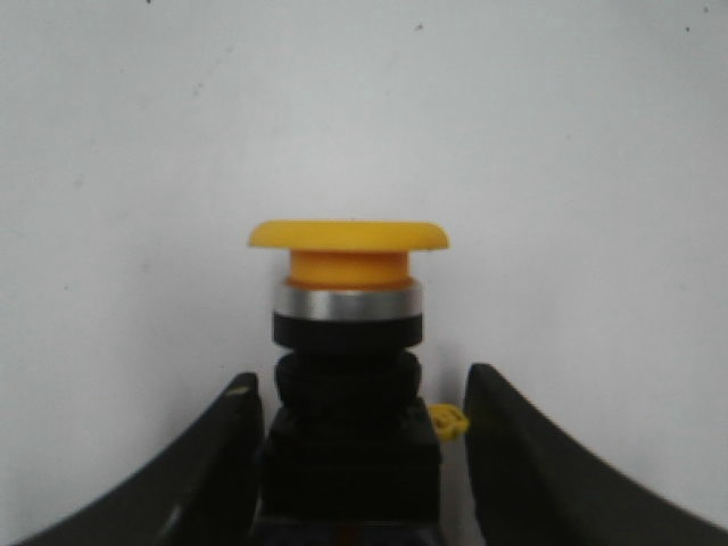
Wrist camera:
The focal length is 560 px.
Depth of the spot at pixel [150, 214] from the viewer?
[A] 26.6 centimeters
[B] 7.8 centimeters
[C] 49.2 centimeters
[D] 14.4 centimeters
[D]
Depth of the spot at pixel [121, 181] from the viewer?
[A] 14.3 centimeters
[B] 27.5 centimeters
[A]
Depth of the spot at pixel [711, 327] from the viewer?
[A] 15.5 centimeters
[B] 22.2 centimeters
[A]
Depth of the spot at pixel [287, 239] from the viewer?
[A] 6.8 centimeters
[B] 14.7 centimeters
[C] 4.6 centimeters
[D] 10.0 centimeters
[D]
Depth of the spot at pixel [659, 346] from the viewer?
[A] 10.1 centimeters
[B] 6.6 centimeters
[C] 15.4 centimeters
[C]
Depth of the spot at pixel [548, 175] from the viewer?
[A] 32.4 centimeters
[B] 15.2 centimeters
[B]
